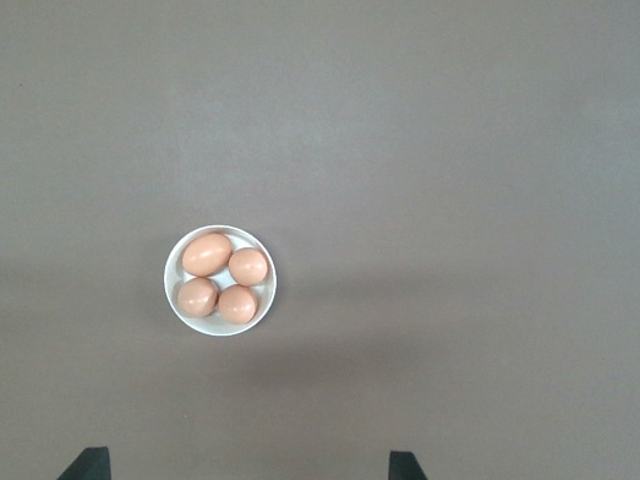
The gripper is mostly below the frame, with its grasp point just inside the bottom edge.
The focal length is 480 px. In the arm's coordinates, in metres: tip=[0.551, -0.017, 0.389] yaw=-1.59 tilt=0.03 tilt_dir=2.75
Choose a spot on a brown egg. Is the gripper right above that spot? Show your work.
Brown egg: at (204, 256)
Spot straight below the gripper: (277, 289)
Offset right in the image ≈ -0.076 m
Offset up in the image ≈ 0.043 m
Image right, in the arm's axes = (cos(yaw), sin(yaw)) = (cos(-1.59), sin(-1.59)) = (-0.019, -1.000)
Image up, in the arm's axes = (-sin(yaw), cos(yaw)) = (1.000, -0.019)
Move = offset right × image right + offset up × image up = -0.076 × (-0.019, -1.000) + 0.043 × (1.000, -0.019) = (0.044, 0.075) m
Goal = tip + move = (0.551, -0.017) + (0.044, 0.075) = (0.595, 0.058) m
Distance to move = √(0.044² + 0.075²) = 0.087 m
Lined up (within 0.02 m)? 0.087 ≥ 0.02, so no
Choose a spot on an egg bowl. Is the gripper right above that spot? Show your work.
Egg bowl: at (213, 323)
Spot straight below the gripper: (277, 289)
Offset right in the image ≈ -0.069 m
Offset up in the image ≈ -0.031 m
Image right, in the arm's axes = (cos(yaw), sin(yaw)) = (cos(-1.59), sin(-1.59)) = (-0.019, -1.000)
Image up, in the arm's axes = (-sin(yaw), cos(yaw)) = (1.000, -0.019)
Move = offset right × image right + offset up × image up = -0.069 × (-0.019, -1.000) + (-0.031) × (1.000, -0.019) = (-0.030, 0.070) m
Goal = tip + move = (0.551, -0.017) + (-0.030, 0.070) = (0.521, 0.053) m
Distance to move = √((-0.030)² + 0.070²) = 0.076 m
Lined up (within 0.02 m)? 0.076 ≥ 0.02, so no
